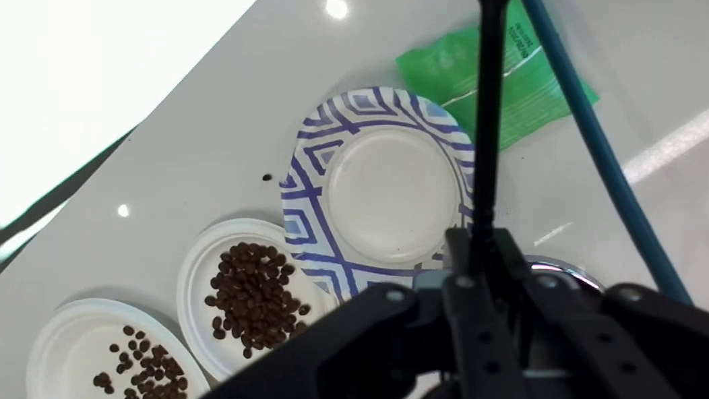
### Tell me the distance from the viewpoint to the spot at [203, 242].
40.7 centimeters

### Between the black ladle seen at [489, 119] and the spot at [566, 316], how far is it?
6.4 centimeters

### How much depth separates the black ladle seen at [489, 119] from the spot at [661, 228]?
15.7 centimeters

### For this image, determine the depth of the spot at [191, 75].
40.4 centimeters

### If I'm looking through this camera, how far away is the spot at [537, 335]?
11.4 centimeters

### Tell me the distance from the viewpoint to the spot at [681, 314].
10.7 centimeters

